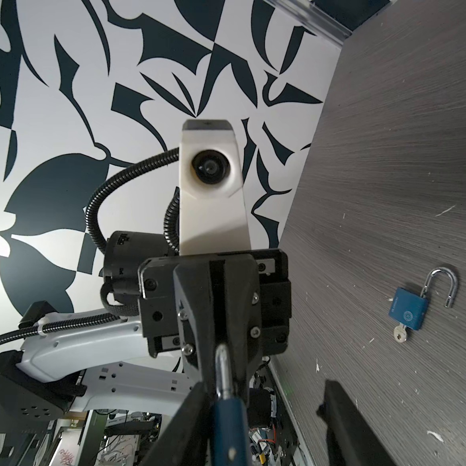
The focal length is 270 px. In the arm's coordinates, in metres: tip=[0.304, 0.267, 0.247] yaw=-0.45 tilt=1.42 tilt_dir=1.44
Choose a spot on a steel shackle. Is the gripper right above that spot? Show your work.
Steel shackle: pixel (222, 368)
Where the gripper would land: (265, 395)
Error right in the image ~ -0.009 m
Error up in the image ~ 0.009 m
Image right, in the arm's axes = (cos(yaw), sin(yaw)) = (cos(-0.45), sin(-0.45)) = (0.900, -0.435)
Image up, in the arm's axes = (-sin(yaw), cos(yaw)) = (0.435, 0.900)
Move = error right * image right + error up * image up = -0.009 * (0.900, -0.435) + 0.009 * (0.435, 0.900) = (-0.004, 0.012) m
New position = tip + move = (0.304, 0.267) + (-0.004, 0.012) = (0.300, 0.279) m
Distance to move = sqrt((-0.004)**2 + 0.012**2) = 0.013 m
Lined up (within 0.02 m)? 0.013 < 0.02, so yes
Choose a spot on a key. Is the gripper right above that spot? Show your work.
Key: pixel (399, 334)
Where the gripper would land: (265, 395)
Error right in the image ~ -0.104 m, after correcting for the viewing angle (in raw pixels, the point is right of the landing spot)
Error up in the image ~ 0.110 m
Image right, in the arm's axes = (cos(yaw), sin(yaw)) = (cos(-0.45), sin(-0.45)) = (0.900, -0.435)
Image up, in the arm's axes = (-sin(yaw), cos(yaw)) = (0.435, 0.900)
Move = error right * image right + error up * image up = -0.104 * (0.900, -0.435) + 0.110 * (0.435, 0.900) = (-0.046, 0.144) m
New position = tip + move = (0.304, 0.267) + (-0.046, 0.144) = (0.258, 0.411) m
Distance to move = sqrt((-0.046)**2 + 0.144**2) = 0.151 m
Lined up (within 0.02 m)? 0.151 >= 0.02, so no
